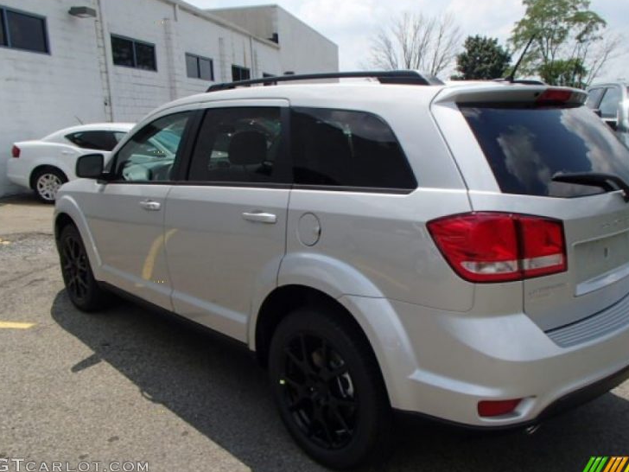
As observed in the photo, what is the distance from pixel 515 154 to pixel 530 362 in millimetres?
809

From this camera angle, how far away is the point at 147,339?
4036 millimetres

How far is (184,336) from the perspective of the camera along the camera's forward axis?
13.3 feet

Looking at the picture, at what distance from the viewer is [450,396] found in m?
1.96

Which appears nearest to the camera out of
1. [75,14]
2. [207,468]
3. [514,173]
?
[514,173]

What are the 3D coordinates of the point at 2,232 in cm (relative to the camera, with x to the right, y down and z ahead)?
(-454, -4, 768)

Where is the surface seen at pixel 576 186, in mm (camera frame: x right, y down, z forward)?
(1059, -201, 2080)

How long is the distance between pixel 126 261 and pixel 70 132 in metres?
7.65

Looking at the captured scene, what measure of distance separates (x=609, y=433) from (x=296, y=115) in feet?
7.57

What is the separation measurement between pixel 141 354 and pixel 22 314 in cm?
154

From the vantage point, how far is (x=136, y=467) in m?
2.53

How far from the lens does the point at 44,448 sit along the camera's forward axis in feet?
8.82

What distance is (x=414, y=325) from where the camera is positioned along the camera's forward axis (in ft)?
6.63

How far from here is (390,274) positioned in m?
2.06

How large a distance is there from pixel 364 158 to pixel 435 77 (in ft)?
1.76

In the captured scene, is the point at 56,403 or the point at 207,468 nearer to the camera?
the point at 207,468

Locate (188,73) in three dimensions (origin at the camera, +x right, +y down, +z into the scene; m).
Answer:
(-4.38, -5.66, 18.31)

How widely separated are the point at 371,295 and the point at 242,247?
88 cm

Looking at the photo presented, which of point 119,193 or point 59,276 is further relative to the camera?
point 59,276

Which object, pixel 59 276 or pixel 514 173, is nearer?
pixel 514 173

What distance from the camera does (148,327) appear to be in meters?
4.28

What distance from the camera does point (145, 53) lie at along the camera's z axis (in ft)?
52.1

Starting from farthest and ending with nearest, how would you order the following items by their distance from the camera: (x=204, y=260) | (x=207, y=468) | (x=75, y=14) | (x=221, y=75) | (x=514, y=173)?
(x=221, y=75) > (x=75, y=14) > (x=204, y=260) > (x=207, y=468) > (x=514, y=173)
